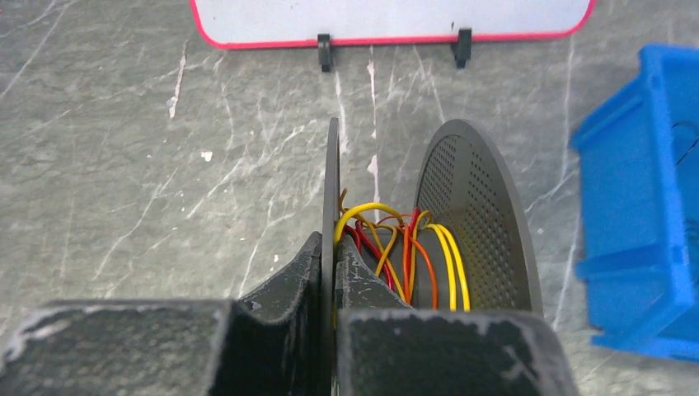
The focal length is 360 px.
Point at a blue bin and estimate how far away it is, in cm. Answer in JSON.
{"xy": [634, 140], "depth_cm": 28.8}
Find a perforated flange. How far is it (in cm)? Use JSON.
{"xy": [466, 191], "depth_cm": 16.1}
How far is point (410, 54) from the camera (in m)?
0.42
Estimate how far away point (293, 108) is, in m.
0.40
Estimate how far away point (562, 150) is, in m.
0.38
